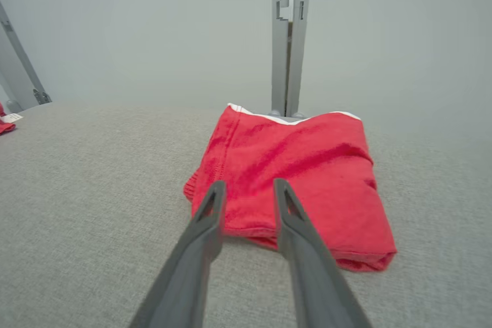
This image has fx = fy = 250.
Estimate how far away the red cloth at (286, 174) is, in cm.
20.3
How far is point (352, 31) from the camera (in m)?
0.523
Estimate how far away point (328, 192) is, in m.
0.189
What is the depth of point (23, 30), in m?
0.837
